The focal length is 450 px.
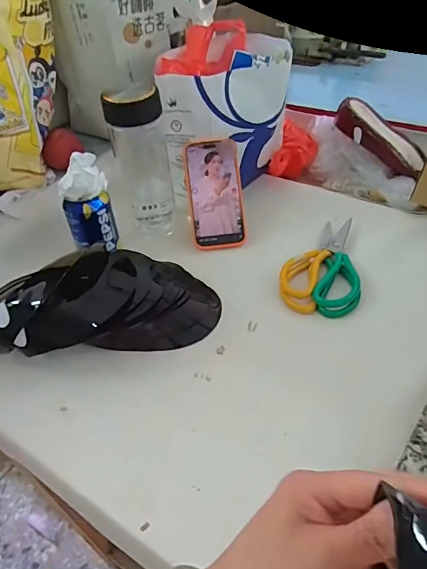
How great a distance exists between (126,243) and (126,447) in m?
0.343

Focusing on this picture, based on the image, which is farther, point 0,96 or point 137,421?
point 0,96

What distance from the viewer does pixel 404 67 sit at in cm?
103.6

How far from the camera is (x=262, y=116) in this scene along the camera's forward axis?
28.11 inches

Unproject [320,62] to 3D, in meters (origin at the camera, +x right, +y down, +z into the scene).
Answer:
(0.271, -0.562, 1.128)

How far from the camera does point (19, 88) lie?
64.9 cm

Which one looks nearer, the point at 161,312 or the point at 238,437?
the point at 238,437

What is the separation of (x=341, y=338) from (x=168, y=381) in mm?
218

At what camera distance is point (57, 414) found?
489 millimetres

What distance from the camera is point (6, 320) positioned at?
0.496 meters

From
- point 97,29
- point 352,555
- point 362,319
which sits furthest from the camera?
point 97,29

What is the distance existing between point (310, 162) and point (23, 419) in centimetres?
64.1

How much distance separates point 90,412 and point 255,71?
530mm

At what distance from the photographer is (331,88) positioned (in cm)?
113.0

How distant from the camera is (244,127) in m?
0.708

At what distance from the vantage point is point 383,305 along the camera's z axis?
58.4 cm

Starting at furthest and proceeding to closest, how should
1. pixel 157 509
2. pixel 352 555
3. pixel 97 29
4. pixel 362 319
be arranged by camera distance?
pixel 97 29, pixel 362 319, pixel 157 509, pixel 352 555

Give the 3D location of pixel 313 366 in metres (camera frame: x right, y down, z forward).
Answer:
(0.118, 0.096, 0.525)

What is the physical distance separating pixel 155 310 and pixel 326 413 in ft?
0.746

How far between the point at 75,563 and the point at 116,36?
1.088 meters

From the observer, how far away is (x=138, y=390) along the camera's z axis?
501mm

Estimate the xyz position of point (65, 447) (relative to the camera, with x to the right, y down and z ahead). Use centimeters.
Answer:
(-15.4, 16.9, 46.3)
